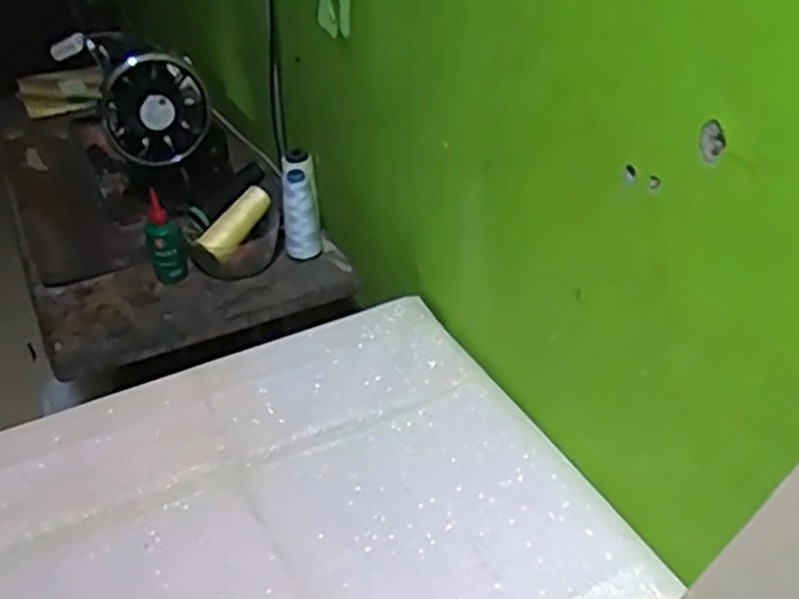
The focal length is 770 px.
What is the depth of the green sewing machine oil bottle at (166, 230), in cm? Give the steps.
Edges: (154, 189), (174, 284)
True span ≈ 12.2 cm
Span in the image = √((174 − 154)² + (284 − 189)²) = 97 px
Distance from the camera = focal length × true span ÷ span in the image = 770 × 12.2 ÷ 97 = 96.8 cm
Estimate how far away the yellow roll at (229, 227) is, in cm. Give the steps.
Edges: (266, 191), (208, 252)
True span ≈ 10.8 cm
Span in the image = √((266 − 208)² + (252 − 191)²) = 84 px
Distance from the camera = focal length × true span ÷ span in the image = 770 × 10.8 ÷ 84 = 99.0 cm
